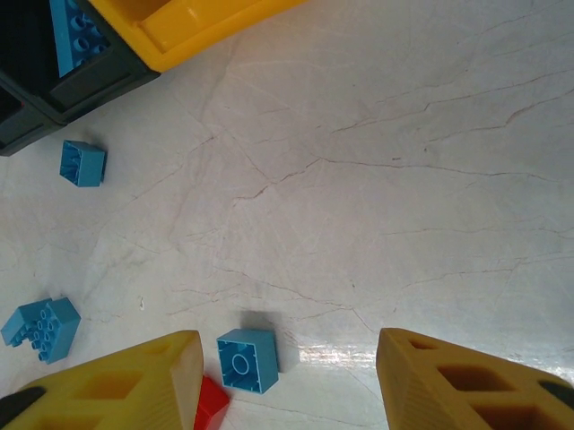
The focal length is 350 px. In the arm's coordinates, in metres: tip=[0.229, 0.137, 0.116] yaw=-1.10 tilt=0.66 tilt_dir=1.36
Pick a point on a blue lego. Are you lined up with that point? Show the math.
Blue lego: pixel (247, 361)
Where the gripper would land if lowered vertically: (393, 272)
Offset right in the picture ~ -0.082 m
Offset up in the picture ~ -0.060 m
Picture right, in the arm's axes = (cos(yaw), sin(yaw)) = (cos(-1.10), sin(-1.10)) = (0.454, -0.891)
Picture up, in the arm's axes = (-sin(yaw), cos(yaw)) = (0.891, 0.454)
Move = offset right * picture right + offset up * picture up = -0.082 * (0.454, -0.891) + (-0.060) * (0.891, 0.454) = (-0.091, 0.046) m
New position = tip + move = (0.229, 0.137) + (-0.091, 0.046) = (0.138, 0.183) m
Distance to move = sqrt((-0.091)**2 + 0.046**2) = 0.102 m
Lined up (within 0.02 m)? 0.102 >= 0.02, so no
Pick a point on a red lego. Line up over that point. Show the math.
Red lego: pixel (211, 404)
Where the gripper would land if lowered vertically: (393, 272)
Offset right in the picture ~ -0.119 m
Offset up in the picture ~ -0.102 m
Picture right, in the arm's axes = (cos(yaw), sin(yaw)) = (cos(-1.10), sin(-1.10)) = (0.454, -0.891)
Picture up, in the arm's axes = (-sin(yaw), cos(yaw)) = (0.891, 0.454)
Move = offset right * picture right + offset up * picture up = -0.119 * (0.454, -0.891) + (-0.102) * (0.891, 0.454) = (-0.145, 0.060) m
New position = tip + move = (0.229, 0.137) + (-0.145, 0.060) = (0.084, 0.197) m
Distance to move = sqrt((-0.145)**2 + 0.060**2) = 0.157 m
Lined up before the move (within 0.02 m)? 0.157 >= 0.02, so no
